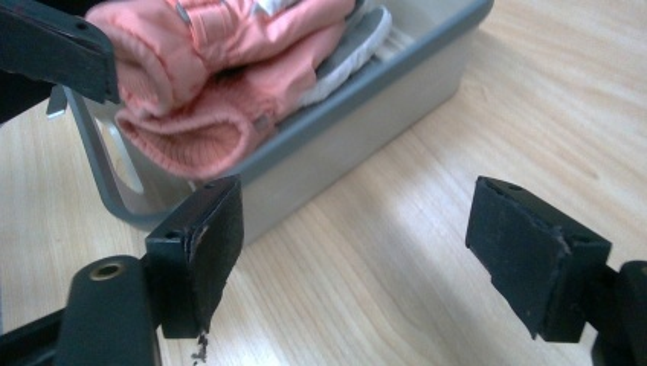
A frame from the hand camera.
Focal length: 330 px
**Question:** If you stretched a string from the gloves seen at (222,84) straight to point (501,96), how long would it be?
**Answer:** 210 millimetres

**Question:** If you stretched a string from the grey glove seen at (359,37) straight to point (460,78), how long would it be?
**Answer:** 82 millimetres

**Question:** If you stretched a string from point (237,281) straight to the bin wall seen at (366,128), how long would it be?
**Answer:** 137 millimetres

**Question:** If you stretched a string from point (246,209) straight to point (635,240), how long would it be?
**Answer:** 232 millimetres

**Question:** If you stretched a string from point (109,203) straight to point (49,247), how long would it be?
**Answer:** 165 millimetres

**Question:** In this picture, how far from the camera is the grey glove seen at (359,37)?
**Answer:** 253 millimetres

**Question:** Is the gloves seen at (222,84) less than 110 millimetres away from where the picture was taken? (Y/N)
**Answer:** N

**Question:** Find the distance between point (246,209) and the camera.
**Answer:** 199 millimetres

